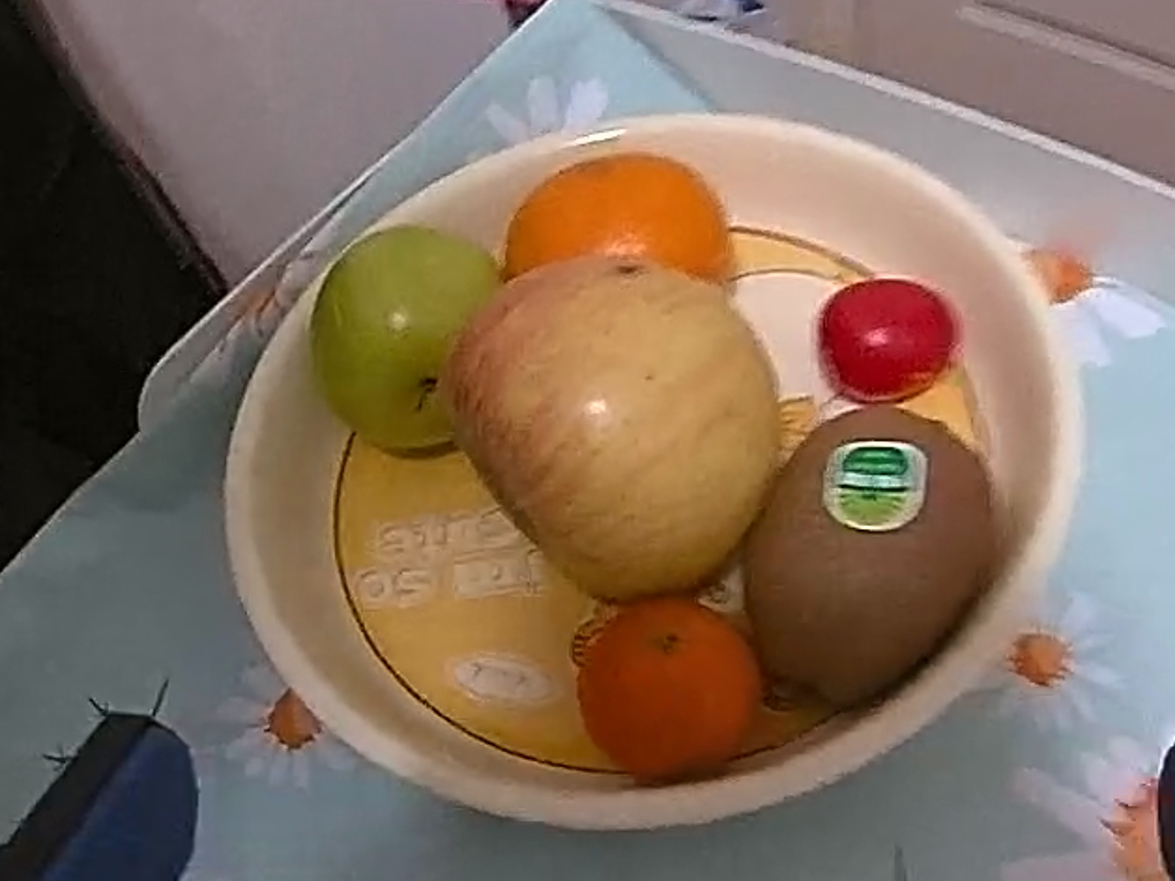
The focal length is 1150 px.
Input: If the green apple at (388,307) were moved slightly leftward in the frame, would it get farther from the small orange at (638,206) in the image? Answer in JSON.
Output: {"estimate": "yes"}
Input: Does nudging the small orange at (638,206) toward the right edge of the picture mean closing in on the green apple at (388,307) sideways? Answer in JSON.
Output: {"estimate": "no"}
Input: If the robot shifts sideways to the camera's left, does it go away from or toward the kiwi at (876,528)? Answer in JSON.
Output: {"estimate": "away from"}
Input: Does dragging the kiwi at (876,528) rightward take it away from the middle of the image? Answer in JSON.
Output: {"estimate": "yes"}
